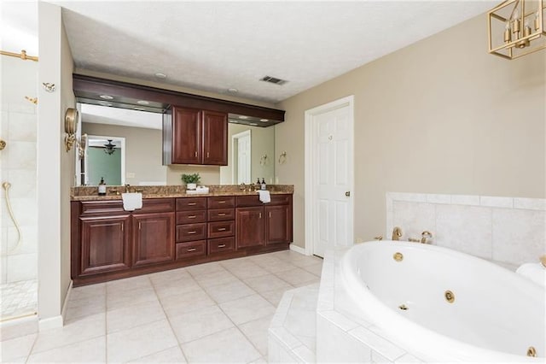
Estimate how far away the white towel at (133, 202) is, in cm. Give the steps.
Edges: (122, 201), (142, 201)
Physical size ≈ 22.4 cm
Apparent size = 142 − 122 = 20 px
Focal length ≈ 280 px
Distance from the camera = focal length × physical size / apparent size = 280 × 22.4 / 20 = 313.6 cm
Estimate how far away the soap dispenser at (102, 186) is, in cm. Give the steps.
Edges: (102, 177), (102, 195)
Physical size ≈ 21.2 cm
Apparent size = 195 − 177 = 18 px
Distance from the camera = focal length × physical size / apparent size = 280 × 21.2 / 18 = 329.8 cm
